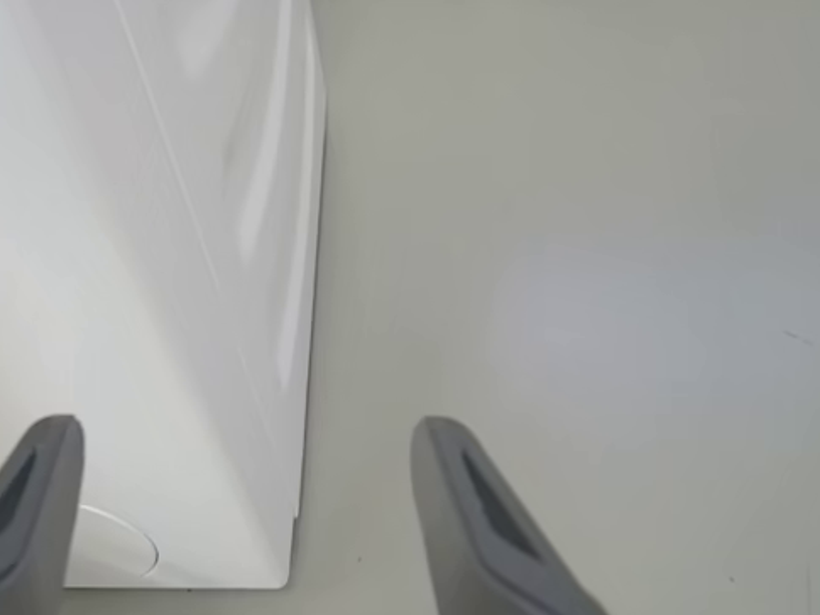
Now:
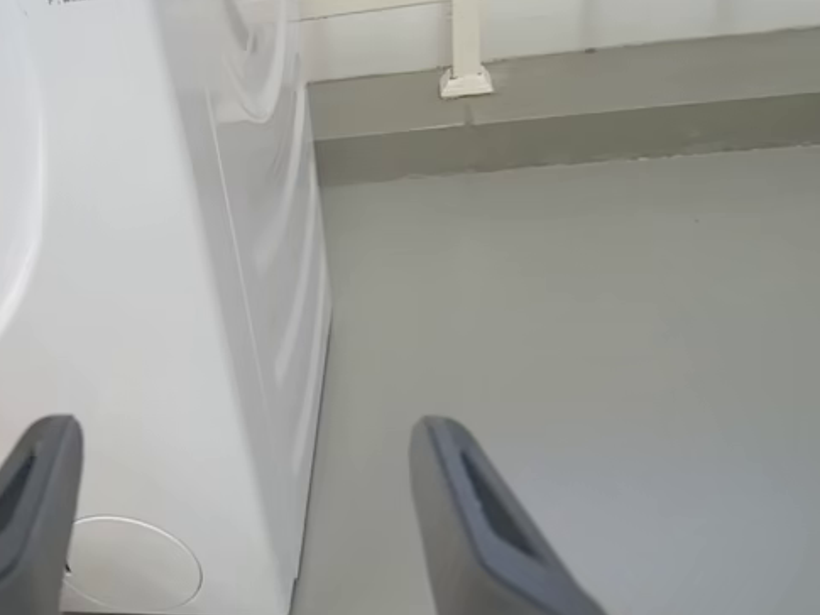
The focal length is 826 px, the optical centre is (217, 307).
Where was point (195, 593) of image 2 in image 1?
[151, 567]
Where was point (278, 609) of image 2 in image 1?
[269, 575]
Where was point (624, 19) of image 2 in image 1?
out of view
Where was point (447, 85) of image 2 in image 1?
out of view
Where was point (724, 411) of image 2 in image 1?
out of view
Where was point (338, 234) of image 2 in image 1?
out of view
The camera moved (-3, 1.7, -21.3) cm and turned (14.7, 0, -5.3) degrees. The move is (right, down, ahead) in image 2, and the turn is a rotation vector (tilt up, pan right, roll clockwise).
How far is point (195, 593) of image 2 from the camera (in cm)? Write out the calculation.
Match in image 1: (151, 567)
Lens distortion: small
With the camera's turn undone = (151, 567) rotated by (-14.7, 0, 5.3) degrees = (105, 818)
Parallax in y = 818 - 593 = 225 px
Pixels from centre = 818 - 307 = 511 px
Depth = (focal length · move down - pixels from centre · move ahead) / parallax = (826 · 1.7 - 511 · (-21.3)) / 225 = (1404.2 - (-10884.3)) / 225 = 12288.5 / 225 = 54.6 cm
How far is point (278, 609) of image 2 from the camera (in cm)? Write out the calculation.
Match in image 1: (269, 575)
Lens distortion: small
With the camera's turn undone = (269, 575) rotated by (-14.7, 0, 5.3) degrees = (237, 841)
Parallax in y = 841 - 609 = 232 px
Pixels from centre = 841 - 307 = 534 px
Depth = (focal length · move down - pixels from centre · move ahead) / parallax = (826 · 1.7 - 534 · (-21.3)) / 232 = (1404.2 - (-11374.2)) / 232 = 12778.4 / 232 = 55.1 cm
